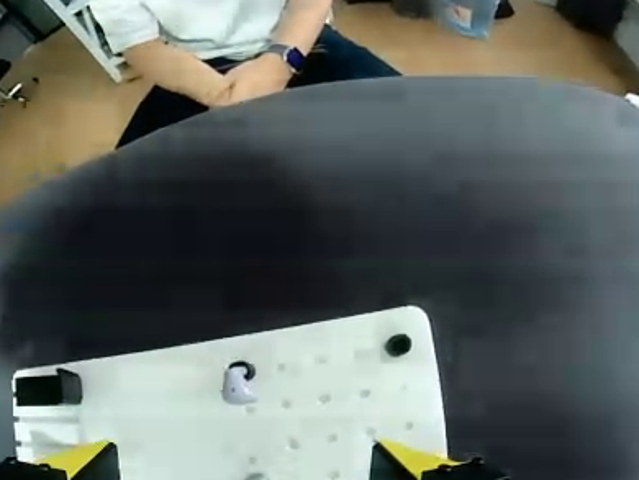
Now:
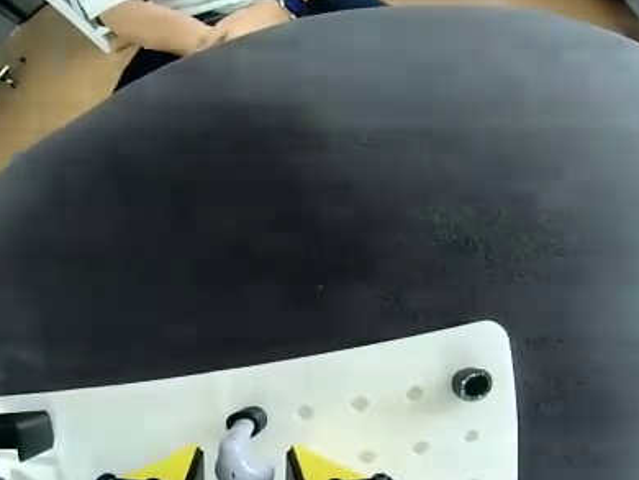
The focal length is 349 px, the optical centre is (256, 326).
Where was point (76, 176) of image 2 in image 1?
[112, 195]
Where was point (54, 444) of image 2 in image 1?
[82, 403]
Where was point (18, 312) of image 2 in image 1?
[53, 300]
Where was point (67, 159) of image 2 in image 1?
[104, 181]
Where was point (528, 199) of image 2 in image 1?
[451, 221]
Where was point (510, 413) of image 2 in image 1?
[434, 371]
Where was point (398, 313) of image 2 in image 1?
[348, 300]
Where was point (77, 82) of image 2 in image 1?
[87, 108]
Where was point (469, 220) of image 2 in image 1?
[402, 237]
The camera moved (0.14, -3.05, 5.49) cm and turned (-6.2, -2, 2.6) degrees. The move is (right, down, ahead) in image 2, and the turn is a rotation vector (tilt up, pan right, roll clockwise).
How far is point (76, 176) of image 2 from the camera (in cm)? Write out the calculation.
Same point in image 1: (112, 195)
Lens distortion: too large to triangulate
Depth ≈ 18.0 cm
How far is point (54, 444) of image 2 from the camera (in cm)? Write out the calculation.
Same point in image 1: (82, 403)
Lens distortion: too large to triangulate
Depth ≈ 15.9 cm
